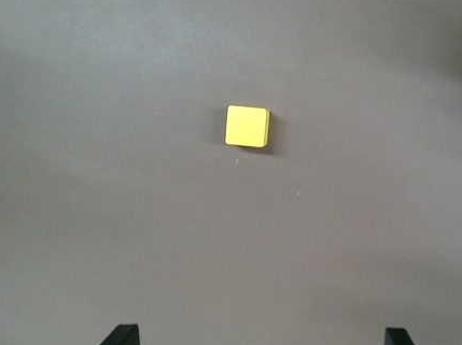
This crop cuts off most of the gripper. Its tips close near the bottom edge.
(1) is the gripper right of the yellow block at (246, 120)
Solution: Yes.
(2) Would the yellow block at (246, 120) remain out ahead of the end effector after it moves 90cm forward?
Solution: No.
